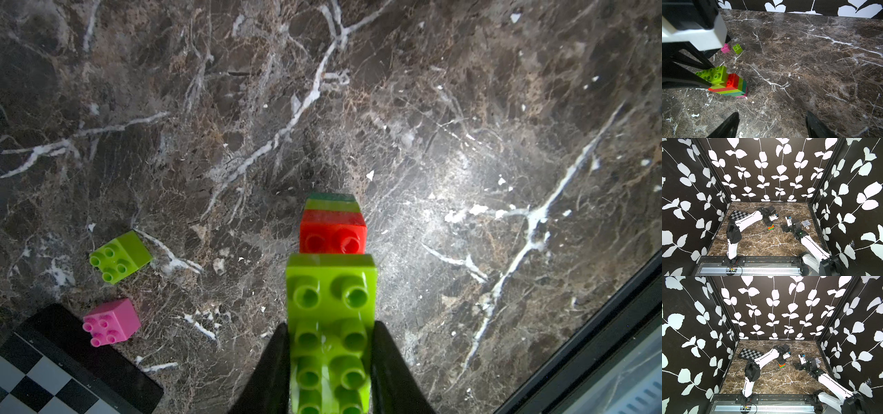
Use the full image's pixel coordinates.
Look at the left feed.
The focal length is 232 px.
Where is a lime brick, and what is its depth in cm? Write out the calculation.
Location: (119, 257)
Opposite edges: (110, 241), (130, 274)
Size in pixels = sqrt((130 - 110)^2 + (274 - 241)^2) = 39 px
Real size ≈ 3.2 cm
Distance = focal length * real size / size in pixels = 232 * 3.2 / 39 = 19.0 cm
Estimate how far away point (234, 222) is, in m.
0.213
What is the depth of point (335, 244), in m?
0.109
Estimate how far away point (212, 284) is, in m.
0.228
